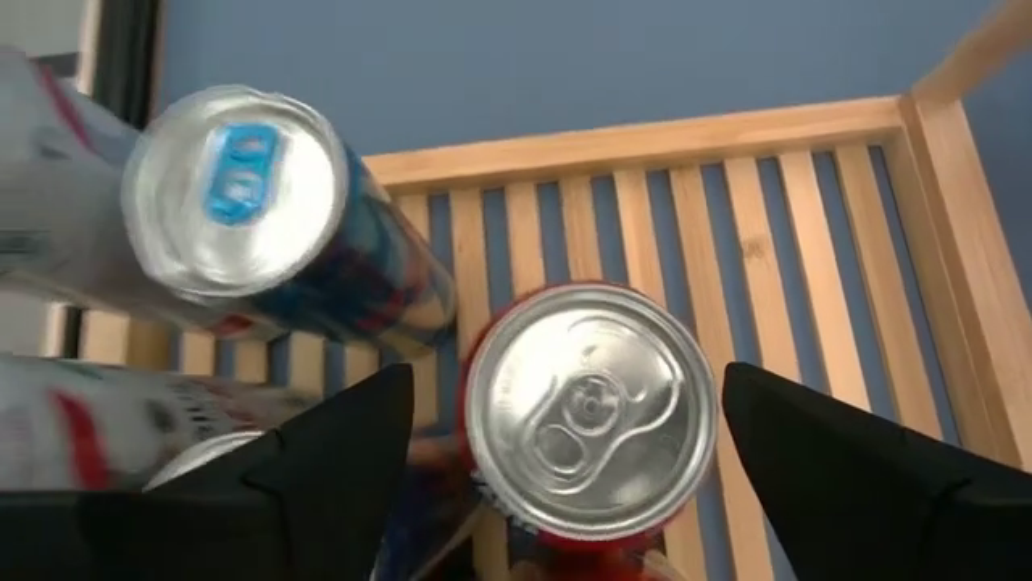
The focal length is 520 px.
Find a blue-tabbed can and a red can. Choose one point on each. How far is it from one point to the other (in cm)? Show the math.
Blue-tabbed can: at (242, 192), depth ≈ 11.7 cm
Red can: at (589, 410), depth ≈ 12.9 cm
Gap in the image plane ≈ 9.5 cm
Depth gap = 12.9 − 11.7 = 1.2 cm
Total distance = √(gap in the image plane² + depth gap²) = √(9.5² + 1.2²) = 9.6 cm
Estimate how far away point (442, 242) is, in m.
0.265
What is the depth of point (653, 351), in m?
0.131
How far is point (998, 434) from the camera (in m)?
0.219
